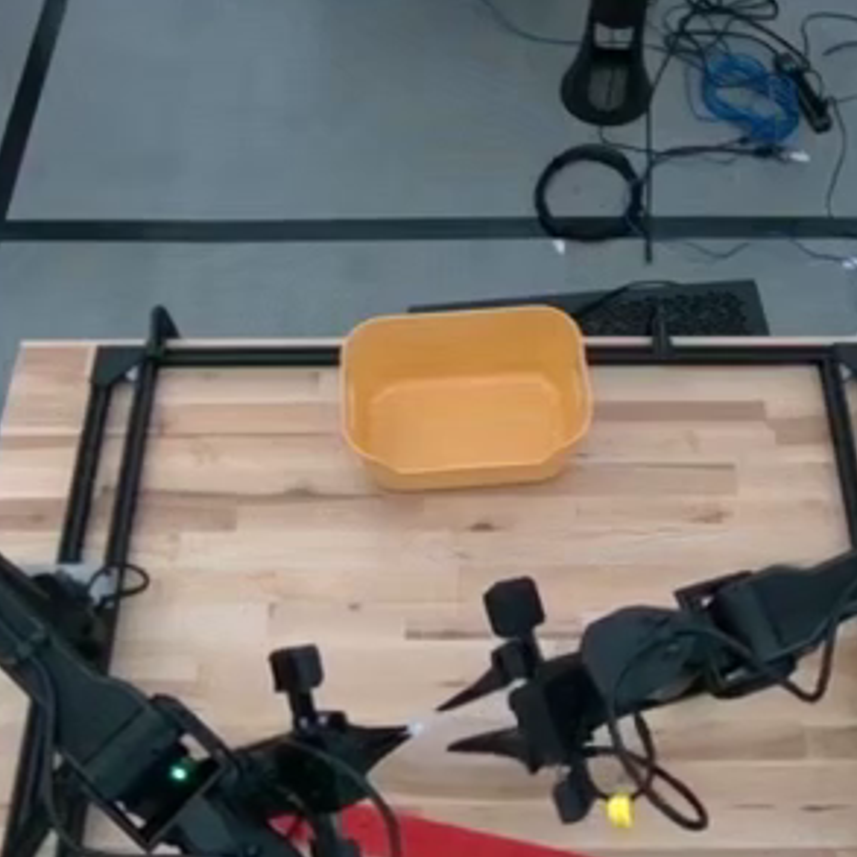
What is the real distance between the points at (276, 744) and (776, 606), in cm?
37.5
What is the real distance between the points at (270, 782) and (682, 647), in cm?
31.3
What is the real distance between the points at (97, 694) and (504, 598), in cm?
28.9
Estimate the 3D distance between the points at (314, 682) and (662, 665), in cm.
26.7
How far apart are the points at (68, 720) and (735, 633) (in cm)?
45.5
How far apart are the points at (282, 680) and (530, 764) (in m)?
0.203
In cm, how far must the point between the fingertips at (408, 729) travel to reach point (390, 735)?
1.8
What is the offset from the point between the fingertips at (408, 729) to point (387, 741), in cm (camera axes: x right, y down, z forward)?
-1.5, 0.3, -2.3
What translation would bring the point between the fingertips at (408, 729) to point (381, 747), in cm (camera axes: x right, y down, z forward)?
-1.9, 0.7, -2.8
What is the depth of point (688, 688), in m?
0.668
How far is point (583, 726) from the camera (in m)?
0.659
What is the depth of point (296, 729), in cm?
65.3
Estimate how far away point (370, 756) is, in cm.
74.3
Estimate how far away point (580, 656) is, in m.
0.699
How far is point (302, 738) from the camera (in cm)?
65.1
